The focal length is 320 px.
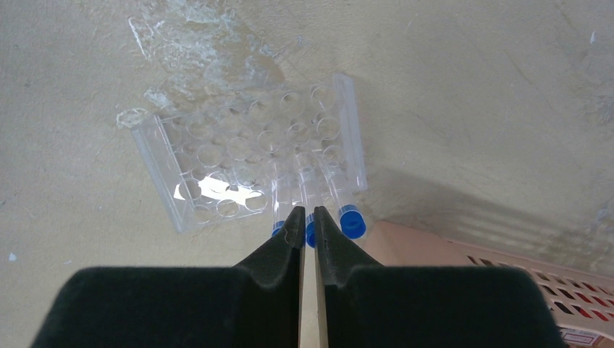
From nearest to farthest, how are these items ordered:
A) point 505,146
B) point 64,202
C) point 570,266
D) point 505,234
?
point 64,202
point 505,146
point 505,234
point 570,266

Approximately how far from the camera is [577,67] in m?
0.24

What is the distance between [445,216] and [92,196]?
0.934 feet

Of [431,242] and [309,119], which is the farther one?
[431,242]

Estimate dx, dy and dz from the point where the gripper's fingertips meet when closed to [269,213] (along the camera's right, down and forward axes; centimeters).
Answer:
(-3.3, 1.2, 10.4)

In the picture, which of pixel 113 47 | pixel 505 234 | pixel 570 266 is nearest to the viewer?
pixel 113 47

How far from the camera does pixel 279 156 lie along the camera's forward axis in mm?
235

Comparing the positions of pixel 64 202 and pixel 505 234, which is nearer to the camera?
pixel 64 202

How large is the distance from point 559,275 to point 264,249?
337 millimetres

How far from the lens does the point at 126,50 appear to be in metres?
0.19

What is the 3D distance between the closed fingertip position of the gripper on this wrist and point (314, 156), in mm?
95

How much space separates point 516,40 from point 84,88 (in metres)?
0.30

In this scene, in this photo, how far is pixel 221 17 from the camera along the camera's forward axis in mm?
193

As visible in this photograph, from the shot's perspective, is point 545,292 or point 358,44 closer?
point 358,44

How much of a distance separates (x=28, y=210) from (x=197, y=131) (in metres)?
0.14

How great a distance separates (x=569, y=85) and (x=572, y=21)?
47 millimetres

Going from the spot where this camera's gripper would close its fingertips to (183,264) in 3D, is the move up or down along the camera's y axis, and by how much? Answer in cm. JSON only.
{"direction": "down", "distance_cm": 5.7}

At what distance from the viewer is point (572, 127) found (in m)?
0.26

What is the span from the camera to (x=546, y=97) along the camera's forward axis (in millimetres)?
245

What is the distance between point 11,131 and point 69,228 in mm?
76

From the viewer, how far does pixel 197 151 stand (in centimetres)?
22.5

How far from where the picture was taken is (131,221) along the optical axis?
24.1 cm

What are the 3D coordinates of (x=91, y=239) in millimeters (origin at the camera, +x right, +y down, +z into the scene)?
(-172, 47, 242)

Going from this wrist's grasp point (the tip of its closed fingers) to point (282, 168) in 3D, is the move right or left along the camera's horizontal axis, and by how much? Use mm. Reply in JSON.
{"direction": "left", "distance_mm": 21}

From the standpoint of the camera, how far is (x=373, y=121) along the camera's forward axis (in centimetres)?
23.4

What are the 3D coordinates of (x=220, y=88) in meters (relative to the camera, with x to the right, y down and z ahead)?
(-0.062, -0.060, 0.210)

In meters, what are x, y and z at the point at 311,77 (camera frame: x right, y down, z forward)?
(-0.001, -0.070, 0.215)
